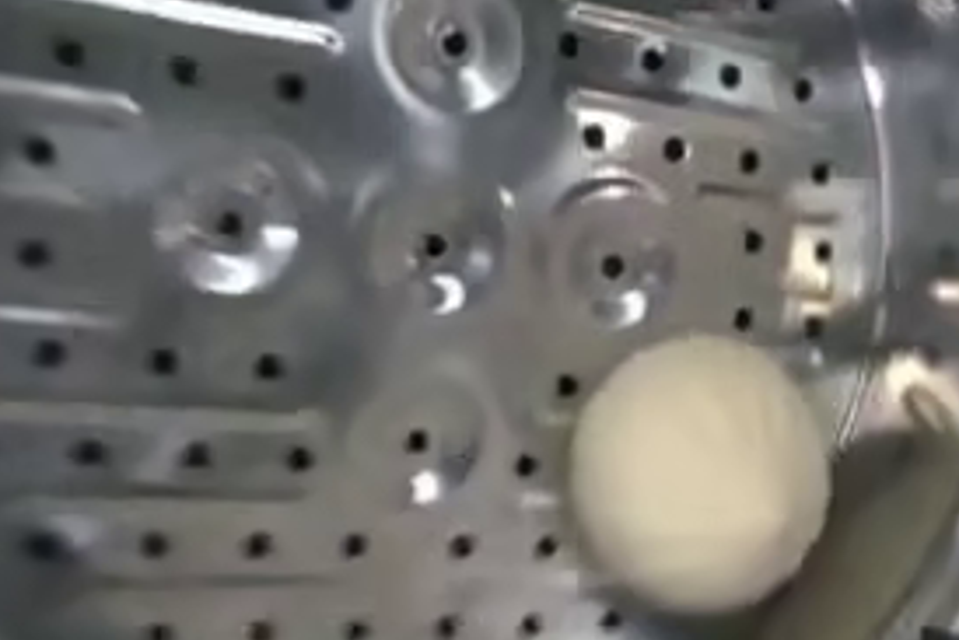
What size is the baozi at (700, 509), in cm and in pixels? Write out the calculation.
True size ~ 7.2 cm
Edge pixels: (700, 337), (700, 613)
Apparent size = 613 - 337 = 276 px
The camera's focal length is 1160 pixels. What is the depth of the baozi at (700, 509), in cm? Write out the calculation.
Distance = focal length * true size / apparent size = 1160 * 7.2 / 276 = 30.3 cm
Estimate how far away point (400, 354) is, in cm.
29.8
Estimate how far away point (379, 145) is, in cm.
29.0
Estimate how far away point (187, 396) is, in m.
0.278
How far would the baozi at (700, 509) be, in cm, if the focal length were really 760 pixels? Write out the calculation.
Distance = focal length * true size / apparent size = 760 * 7.2 / 276 = 19.8 cm
